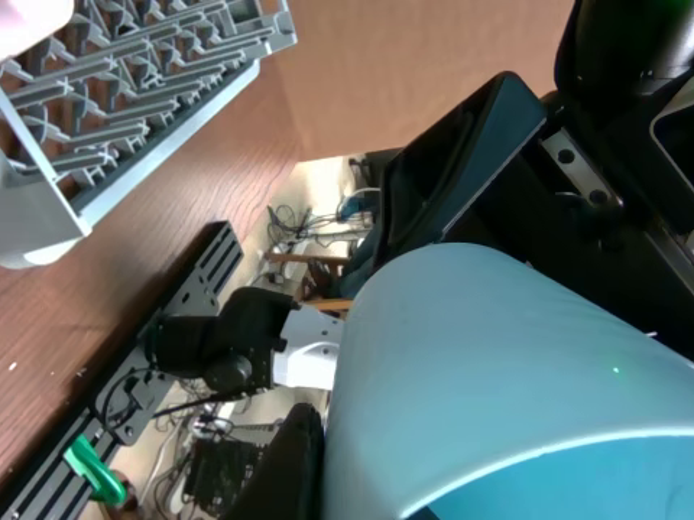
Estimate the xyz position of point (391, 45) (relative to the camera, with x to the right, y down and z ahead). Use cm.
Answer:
(7.1, -35.4, 77.8)

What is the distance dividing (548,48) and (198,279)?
0.626m

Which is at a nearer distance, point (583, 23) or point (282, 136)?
point (583, 23)

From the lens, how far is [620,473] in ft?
0.285

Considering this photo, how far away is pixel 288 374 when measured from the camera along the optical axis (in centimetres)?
40.7

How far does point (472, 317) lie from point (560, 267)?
13.4 cm

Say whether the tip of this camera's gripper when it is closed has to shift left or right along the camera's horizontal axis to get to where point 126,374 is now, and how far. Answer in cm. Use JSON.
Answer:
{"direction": "left", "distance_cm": 20.1}

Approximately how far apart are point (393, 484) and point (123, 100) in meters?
0.520

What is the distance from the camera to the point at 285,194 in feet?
9.502

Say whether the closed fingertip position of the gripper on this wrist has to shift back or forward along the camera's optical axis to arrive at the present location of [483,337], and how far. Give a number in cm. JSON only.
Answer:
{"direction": "back", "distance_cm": 2.8}

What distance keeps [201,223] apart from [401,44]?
0.448 meters

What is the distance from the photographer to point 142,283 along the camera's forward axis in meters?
0.491

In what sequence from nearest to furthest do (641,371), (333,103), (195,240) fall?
(641,371) → (195,240) → (333,103)

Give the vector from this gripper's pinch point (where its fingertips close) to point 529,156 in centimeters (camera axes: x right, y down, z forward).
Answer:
(7.8, -7.5, 9.4)

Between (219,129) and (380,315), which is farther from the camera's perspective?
(219,129)

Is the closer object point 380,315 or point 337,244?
point 380,315

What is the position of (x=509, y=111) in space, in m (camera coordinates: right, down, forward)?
(0.052, -0.047, 0.153)

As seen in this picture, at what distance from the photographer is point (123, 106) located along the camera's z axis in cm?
47.5

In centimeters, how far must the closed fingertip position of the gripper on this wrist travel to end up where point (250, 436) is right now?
201.7

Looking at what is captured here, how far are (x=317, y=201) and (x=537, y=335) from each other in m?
3.348

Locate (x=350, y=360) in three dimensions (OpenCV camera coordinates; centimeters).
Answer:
(0.0, 1.7, 8.2)

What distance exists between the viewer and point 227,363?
400mm

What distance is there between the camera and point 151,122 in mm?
517

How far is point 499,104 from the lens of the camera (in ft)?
0.498

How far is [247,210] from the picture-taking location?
715 millimetres

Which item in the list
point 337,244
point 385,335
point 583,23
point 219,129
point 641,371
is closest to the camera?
point 641,371

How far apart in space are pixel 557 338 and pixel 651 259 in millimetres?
138
